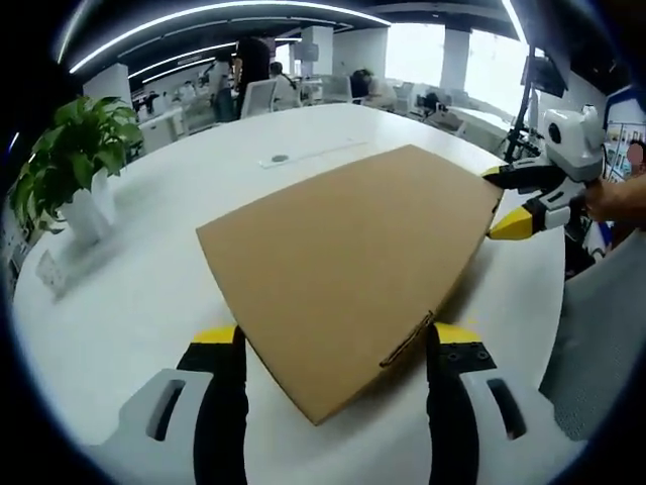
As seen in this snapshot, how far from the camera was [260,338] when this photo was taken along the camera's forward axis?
0.087 metres

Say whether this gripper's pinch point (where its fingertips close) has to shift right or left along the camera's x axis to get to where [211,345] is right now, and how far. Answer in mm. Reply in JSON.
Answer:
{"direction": "left", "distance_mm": 55}

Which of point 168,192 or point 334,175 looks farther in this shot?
point 168,192

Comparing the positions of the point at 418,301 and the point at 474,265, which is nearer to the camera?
the point at 418,301

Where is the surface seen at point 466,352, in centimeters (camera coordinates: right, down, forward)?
(6.0, 5.3, 7.0)

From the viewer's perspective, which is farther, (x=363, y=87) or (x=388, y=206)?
(x=363, y=87)

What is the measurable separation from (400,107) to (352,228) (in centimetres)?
402.0

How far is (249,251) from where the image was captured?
124 millimetres

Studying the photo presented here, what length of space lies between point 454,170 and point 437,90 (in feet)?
15.376

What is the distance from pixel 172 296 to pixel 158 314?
3.0 centimetres

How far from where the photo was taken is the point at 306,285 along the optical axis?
10.9cm

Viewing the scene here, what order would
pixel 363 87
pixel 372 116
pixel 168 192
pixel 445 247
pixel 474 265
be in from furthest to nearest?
pixel 363 87 > pixel 372 116 > pixel 168 192 > pixel 474 265 > pixel 445 247

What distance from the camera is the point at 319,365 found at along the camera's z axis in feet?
0.262

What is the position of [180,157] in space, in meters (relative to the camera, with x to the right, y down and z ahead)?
(-0.481, -0.243, 0.518)

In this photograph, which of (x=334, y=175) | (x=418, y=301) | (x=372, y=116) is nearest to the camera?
(x=418, y=301)

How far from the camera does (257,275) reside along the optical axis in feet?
0.368

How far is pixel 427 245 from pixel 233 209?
0.934ft

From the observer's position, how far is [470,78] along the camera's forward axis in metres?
2.806

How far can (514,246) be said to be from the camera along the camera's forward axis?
10.12 inches

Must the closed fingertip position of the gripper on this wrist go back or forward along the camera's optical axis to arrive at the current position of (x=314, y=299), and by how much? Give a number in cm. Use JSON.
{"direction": "back", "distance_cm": 2.1}

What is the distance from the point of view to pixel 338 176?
0.187 m

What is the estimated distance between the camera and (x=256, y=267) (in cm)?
11.6

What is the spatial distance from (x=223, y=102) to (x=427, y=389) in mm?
2951

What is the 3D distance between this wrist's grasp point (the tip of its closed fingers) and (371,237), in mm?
57

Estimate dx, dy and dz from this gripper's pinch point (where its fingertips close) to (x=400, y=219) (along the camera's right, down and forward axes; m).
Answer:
(0.052, -0.061, 0.025)

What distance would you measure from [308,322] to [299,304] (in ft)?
0.036

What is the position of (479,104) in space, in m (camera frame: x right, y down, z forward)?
(2.976, -2.606, 2.930)
